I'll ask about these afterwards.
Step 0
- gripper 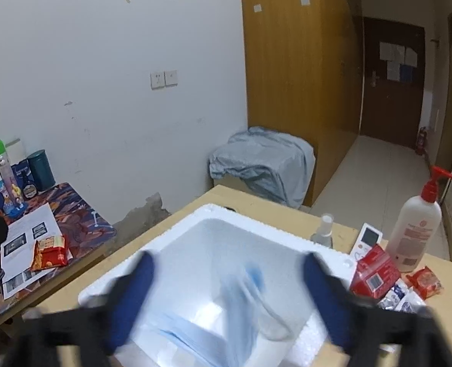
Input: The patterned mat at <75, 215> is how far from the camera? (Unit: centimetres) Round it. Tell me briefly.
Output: 54 cm, roughly.
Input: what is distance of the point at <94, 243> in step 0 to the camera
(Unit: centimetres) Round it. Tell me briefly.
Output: Depth: 45 cm.
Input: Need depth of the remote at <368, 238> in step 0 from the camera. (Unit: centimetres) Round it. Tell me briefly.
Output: Approximately 38 cm.
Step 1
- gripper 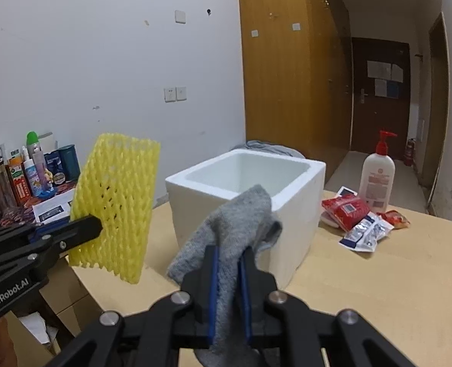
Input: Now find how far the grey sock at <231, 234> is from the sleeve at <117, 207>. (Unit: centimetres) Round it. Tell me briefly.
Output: That's roughly 10 cm.
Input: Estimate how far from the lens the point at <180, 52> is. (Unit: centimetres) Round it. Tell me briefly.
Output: I'd estimate 128 cm.
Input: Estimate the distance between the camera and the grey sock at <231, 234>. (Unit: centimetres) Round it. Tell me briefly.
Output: Depth: 11 cm.
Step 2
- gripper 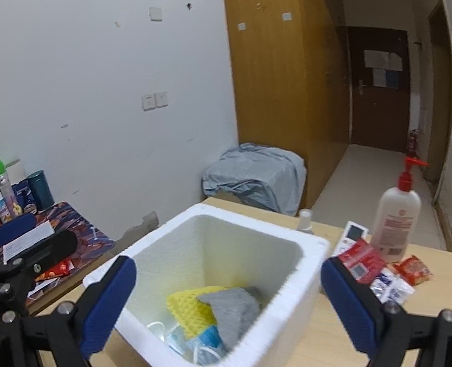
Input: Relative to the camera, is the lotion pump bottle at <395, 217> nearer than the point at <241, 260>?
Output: no
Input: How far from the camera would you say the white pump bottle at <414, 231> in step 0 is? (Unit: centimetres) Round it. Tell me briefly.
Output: I'd say 28 cm.
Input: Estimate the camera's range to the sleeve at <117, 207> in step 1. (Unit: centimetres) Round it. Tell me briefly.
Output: Close to 16 cm.
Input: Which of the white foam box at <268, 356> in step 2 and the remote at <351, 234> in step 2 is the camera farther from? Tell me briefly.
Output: The remote is farther.
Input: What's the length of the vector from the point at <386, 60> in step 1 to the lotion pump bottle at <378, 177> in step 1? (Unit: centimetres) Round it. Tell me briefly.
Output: I get 387 cm.
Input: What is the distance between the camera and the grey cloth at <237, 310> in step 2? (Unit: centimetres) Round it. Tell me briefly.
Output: It's roughly 21 cm from the lens.
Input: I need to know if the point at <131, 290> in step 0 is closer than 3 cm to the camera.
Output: no
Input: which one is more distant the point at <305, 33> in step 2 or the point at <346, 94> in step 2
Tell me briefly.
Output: It's the point at <346, 94> in step 2.
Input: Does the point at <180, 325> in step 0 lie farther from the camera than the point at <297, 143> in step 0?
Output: no
